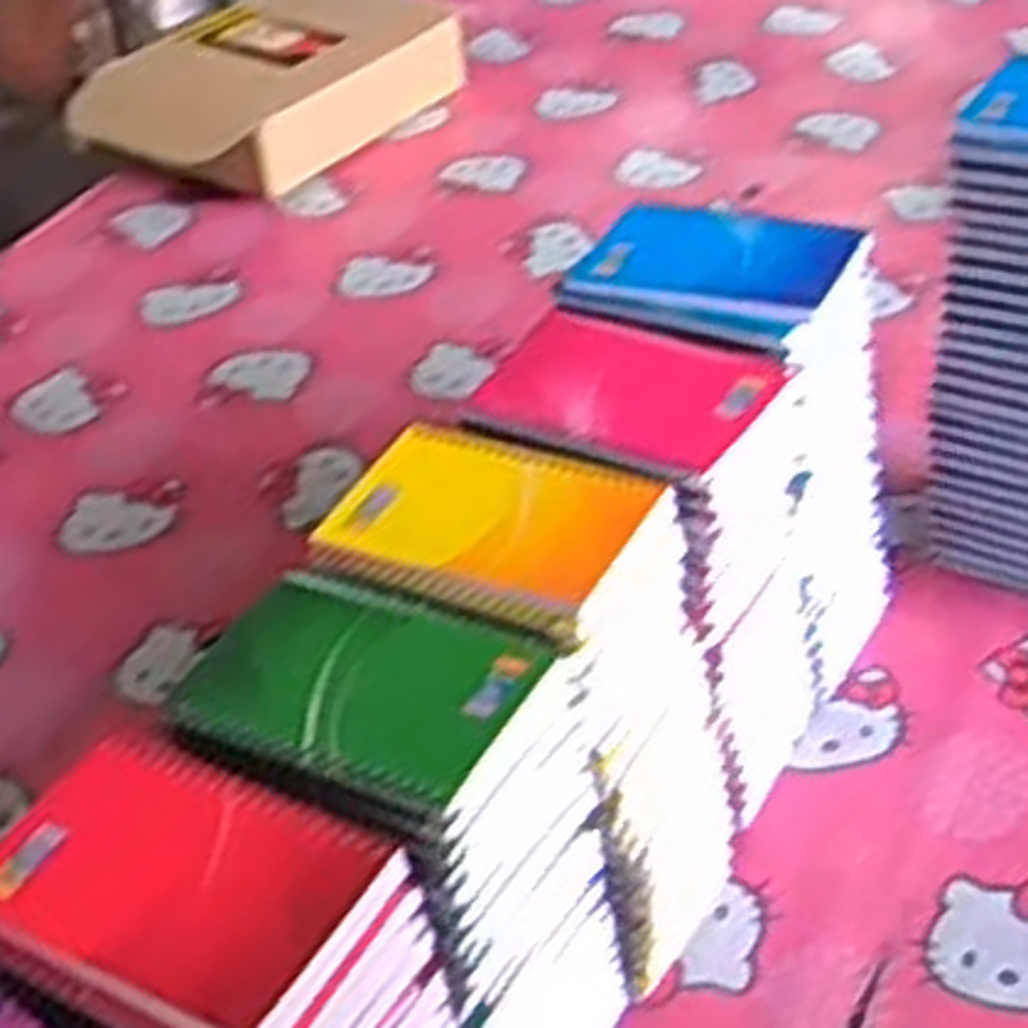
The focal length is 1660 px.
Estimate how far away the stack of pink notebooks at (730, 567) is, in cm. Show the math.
Edge pixels: (536, 324), (809, 725)
Actual size ≈ 24.4 cm
Size in the image = √((809 - 536)² + (725 - 324)²) = 485 px
Distance from the camera = focal length × actual size / size in the image = 1660 × 24.4 / 485 = 83.5 cm
